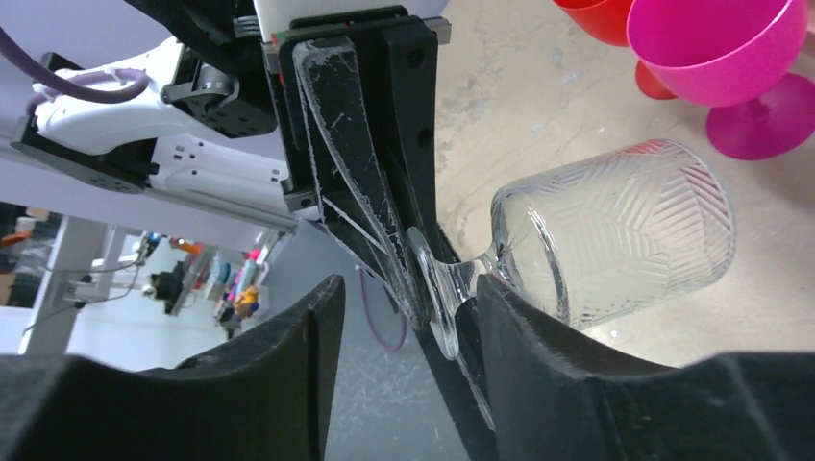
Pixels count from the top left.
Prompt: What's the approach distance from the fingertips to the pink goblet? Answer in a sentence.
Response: It's 199mm.

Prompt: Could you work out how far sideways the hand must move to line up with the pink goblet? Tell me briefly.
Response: About 281mm right, I think.

